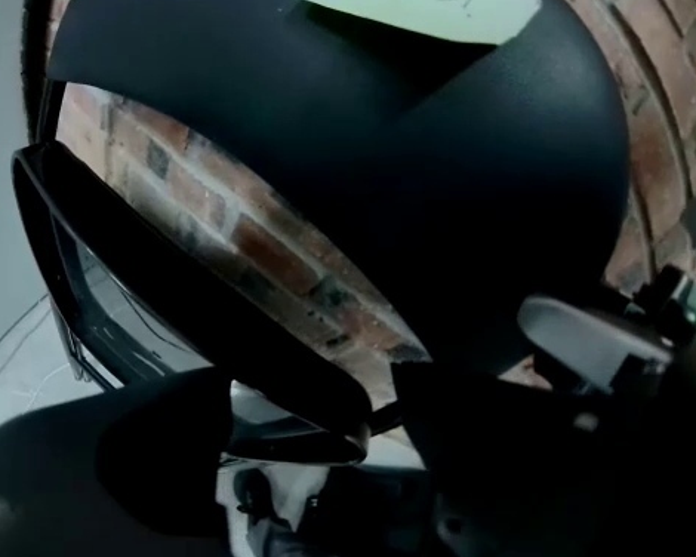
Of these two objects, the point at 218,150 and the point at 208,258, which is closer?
the point at 218,150

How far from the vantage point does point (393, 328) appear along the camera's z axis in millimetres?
241

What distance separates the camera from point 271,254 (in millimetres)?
216

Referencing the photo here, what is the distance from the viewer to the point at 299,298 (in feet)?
0.816

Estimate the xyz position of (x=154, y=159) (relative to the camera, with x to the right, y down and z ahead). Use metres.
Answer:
(-0.211, -0.131, 0.170)

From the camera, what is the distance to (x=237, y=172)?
16.4 centimetres

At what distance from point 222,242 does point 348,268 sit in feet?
0.478

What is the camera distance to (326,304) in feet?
0.797

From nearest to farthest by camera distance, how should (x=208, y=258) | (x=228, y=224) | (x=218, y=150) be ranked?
(x=218, y=150) → (x=228, y=224) → (x=208, y=258)

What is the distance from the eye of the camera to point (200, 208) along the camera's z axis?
19.9cm

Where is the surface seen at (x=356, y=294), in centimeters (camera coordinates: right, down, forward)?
(0.8, 1.5, 22.2)

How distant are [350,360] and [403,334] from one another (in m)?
0.101

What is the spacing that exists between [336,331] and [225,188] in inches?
7.89

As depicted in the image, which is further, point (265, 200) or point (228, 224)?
point (228, 224)

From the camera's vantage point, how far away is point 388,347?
266mm

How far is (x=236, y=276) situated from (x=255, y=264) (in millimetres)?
46

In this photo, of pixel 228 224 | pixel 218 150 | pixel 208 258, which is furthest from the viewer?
pixel 208 258

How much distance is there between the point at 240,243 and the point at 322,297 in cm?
10.5

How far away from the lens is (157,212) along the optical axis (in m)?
0.222

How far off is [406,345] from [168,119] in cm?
34.8

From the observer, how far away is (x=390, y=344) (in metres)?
0.262

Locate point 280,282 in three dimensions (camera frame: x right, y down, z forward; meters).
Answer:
(-0.074, 0.005, 0.240)

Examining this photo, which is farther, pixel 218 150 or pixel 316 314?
pixel 316 314
